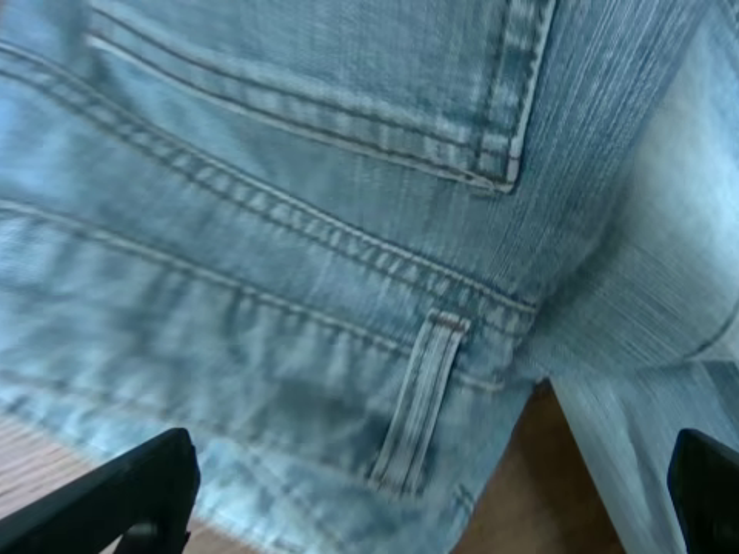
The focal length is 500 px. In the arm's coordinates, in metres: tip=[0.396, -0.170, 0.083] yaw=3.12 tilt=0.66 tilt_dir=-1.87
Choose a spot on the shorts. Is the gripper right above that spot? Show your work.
Shorts: pixel (344, 231)
Going straight down, the gripper lands at: (382, 413)
Error right in the picture ≈ -0.016 m
Error up in the picture ≈ 0.067 m
Picture right, in the arm's axes = (cos(yaw), sin(yaw)) = (cos(3.12), sin(3.12)) = (-1.000, 0.022)
Picture up, in the arm's axes = (-sin(yaw), cos(yaw)) = (-0.022, -1.000)
Move = error right · picture right + error up · picture up = -0.016 · (-1.000, 0.022) + 0.067 · (-0.022, -1.000) = (0.015, -0.067) m
Target = tip + move = (0.396, -0.170) + (0.015, -0.067) = (0.411, -0.237) m
Length of the move = √(0.015² + (-0.067)²) = 0.069 m
Lined up (within 0.02 m)? 0.069 ≥ 0.02, so no
